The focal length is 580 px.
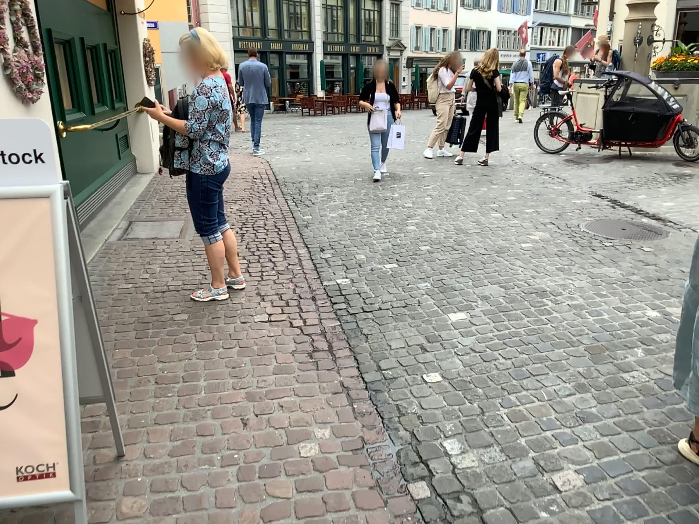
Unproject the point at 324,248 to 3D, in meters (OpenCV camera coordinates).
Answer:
(-0.16, -0.12, 4.88)

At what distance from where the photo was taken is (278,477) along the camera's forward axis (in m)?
2.19

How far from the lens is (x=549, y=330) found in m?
3.25

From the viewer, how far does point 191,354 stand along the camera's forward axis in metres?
3.12

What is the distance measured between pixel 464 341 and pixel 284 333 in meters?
1.03

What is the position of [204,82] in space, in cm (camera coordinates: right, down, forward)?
(-82, -107, 344)

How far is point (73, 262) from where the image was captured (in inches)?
68.9

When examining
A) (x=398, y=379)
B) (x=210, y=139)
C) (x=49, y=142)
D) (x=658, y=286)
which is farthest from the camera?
(x=658, y=286)

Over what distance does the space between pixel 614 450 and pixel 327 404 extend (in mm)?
1202

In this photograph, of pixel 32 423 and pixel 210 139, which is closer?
pixel 32 423

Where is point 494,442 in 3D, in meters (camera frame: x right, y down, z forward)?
(0.61, 0.73, 2.35)

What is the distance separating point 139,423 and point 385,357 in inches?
49.8

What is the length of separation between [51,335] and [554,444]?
1853 mm

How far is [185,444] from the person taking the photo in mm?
2357

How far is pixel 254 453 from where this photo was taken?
7.62ft

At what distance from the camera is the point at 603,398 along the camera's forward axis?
258 cm

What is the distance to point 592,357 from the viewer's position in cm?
293

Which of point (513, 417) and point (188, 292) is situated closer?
point (513, 417)

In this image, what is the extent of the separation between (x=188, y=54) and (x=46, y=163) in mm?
2055

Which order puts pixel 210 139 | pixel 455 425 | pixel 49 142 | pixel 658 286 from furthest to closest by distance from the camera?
pixel 658 286 > pixel 210 139 > pixel 455 425 > pixel 49 142

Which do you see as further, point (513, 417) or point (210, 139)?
point (210, 139)

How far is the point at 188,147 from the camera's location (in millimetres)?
3576

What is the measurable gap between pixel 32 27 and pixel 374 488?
3.18 meters
